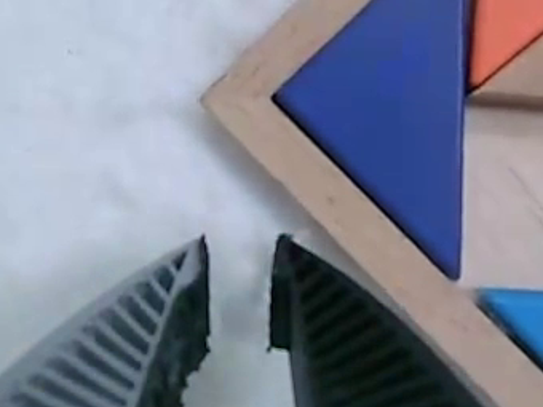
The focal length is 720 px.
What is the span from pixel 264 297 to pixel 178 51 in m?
0.05

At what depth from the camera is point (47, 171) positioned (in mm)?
144

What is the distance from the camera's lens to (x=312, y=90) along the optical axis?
0.13m

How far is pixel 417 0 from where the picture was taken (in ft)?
0.42

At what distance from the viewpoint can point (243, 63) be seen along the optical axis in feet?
0.44

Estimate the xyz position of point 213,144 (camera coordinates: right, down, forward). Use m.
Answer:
(-0.011, -0.012, 0.141)

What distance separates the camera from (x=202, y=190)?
0.14 metres

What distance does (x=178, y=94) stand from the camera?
5.55 inches

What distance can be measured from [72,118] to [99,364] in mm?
61

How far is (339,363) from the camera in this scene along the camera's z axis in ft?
0.33

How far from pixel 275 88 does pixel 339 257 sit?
0.04 m

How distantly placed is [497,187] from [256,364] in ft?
0.19

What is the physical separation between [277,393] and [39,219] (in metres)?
0.06

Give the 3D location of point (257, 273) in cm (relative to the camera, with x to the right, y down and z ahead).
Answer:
(-0.3, 1.4, 14.2)

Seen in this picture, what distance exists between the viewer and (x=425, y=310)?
13.3 centimetres

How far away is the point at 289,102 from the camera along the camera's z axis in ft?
0.43

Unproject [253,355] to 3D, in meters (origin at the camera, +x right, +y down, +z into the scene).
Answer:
(-0.004, 0.029, 0.142)
